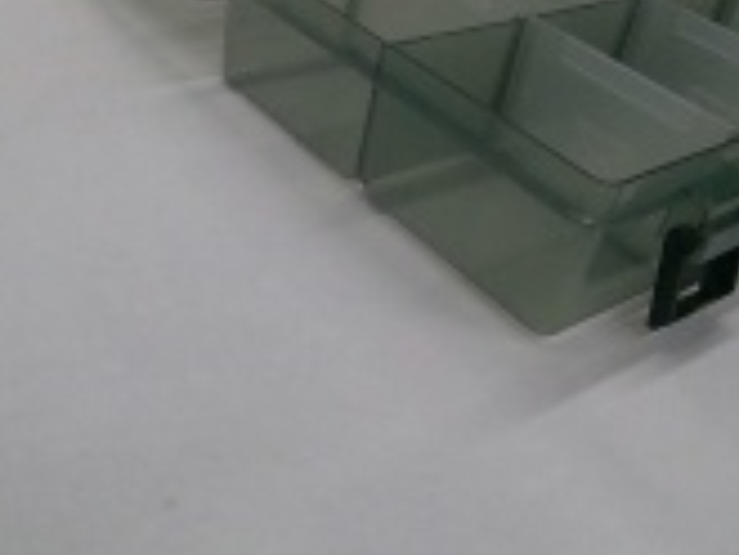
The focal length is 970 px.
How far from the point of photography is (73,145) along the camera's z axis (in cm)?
23.9

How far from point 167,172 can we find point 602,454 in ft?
0.394

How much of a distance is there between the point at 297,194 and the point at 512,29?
6.8 cm

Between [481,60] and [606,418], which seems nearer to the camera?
[606,418]

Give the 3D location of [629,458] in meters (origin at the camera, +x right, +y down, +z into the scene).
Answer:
(0.049, 0.035, 0.194)

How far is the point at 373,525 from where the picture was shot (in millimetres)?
169

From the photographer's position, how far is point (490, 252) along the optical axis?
217mm

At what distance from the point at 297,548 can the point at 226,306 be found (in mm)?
60

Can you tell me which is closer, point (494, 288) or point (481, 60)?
point (494, 288)

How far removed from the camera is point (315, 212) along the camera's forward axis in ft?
0.773

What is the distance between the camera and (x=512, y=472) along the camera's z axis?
7.28 inches

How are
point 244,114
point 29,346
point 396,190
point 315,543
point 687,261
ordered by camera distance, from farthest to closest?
point 244,114 → point 396,190 → point 687,261 → point 29,346 → point 315,543

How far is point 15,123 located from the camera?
241 mm

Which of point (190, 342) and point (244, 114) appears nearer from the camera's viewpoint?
point (190, 342)

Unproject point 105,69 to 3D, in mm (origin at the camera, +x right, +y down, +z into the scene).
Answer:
(-76, -60, 270)

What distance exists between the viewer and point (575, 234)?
0.642 feet

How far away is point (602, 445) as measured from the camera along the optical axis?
195 millimetres

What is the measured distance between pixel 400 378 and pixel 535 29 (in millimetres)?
101

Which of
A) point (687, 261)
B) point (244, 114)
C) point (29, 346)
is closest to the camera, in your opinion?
point (29, 346)

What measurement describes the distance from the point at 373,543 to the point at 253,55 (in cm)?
14.4

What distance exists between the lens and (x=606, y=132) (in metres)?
0.238

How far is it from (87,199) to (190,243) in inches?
1.11

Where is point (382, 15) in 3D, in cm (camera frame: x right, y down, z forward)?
(0.4, -7.7, 28.3)
